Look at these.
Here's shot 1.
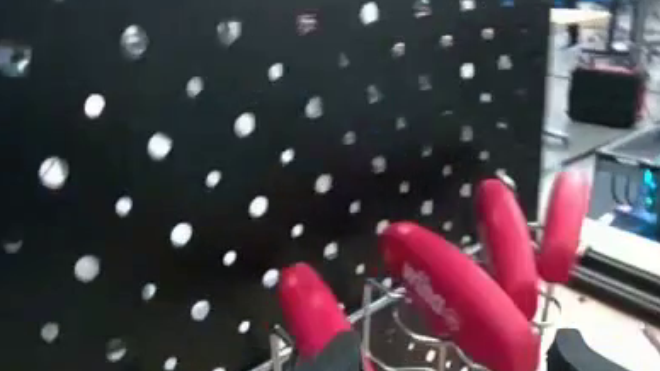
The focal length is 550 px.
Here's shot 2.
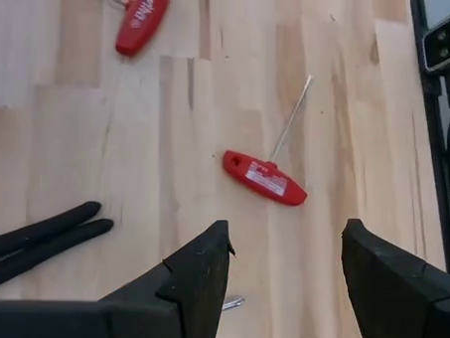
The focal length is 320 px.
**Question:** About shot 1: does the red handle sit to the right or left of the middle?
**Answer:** Right

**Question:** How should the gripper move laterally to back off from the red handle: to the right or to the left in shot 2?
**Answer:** Right

